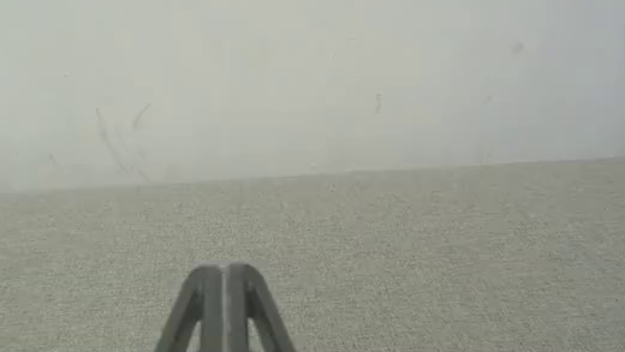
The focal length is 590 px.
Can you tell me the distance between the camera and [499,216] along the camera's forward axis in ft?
1.315

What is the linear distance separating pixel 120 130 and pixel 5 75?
11.7 centimetres

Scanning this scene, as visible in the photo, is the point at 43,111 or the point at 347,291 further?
the point at 43,111

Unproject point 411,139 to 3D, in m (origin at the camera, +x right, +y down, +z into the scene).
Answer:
(0.100, -0.036, 0.630)

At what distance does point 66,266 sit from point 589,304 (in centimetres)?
29.2

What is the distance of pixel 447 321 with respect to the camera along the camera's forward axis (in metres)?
0.307

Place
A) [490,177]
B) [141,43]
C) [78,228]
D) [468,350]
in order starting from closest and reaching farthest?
[468,350] → [78,228] → [490,177] → [141,43]

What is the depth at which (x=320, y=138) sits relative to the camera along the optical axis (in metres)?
0.614

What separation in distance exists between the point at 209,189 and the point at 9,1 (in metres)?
0.255

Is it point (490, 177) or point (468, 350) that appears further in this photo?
point (490, 177)

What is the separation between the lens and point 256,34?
21.49 inches

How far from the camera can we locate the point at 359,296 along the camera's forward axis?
32.2cm

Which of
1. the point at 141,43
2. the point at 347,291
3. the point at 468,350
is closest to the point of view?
the point at 468,350

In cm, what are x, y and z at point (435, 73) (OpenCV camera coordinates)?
(11.7, -9.8, 59.3)

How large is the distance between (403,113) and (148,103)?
0.252 meters

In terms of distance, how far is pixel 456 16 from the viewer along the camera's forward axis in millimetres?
564

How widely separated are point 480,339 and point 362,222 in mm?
118

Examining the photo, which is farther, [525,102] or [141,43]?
[525,102]

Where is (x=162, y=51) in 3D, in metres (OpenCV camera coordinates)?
(-0.138, -0.115, 0.540)

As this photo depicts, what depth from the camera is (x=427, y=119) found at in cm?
61.9

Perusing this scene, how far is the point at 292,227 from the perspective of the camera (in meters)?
0.385

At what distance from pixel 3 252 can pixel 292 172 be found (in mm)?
325

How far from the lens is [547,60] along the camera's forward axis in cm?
60.3
